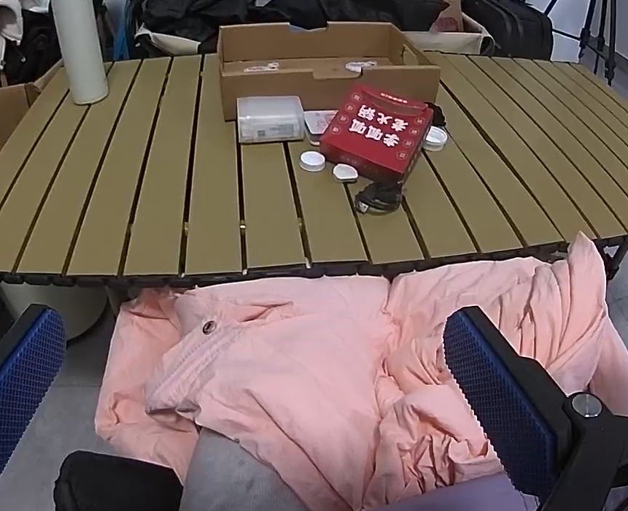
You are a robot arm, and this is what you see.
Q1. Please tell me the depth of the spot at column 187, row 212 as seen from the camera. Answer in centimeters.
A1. Approximately 45.7 centimeters

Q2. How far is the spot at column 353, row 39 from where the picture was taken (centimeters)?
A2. Approximately 71.8 centimeters

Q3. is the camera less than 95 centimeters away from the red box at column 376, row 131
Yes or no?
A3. Yes

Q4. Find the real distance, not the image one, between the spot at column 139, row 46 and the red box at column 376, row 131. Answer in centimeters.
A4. Approximately 57.7 centimeters

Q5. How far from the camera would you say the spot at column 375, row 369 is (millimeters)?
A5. Approximately 348 millimeters

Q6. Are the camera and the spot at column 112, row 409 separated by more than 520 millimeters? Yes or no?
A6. No

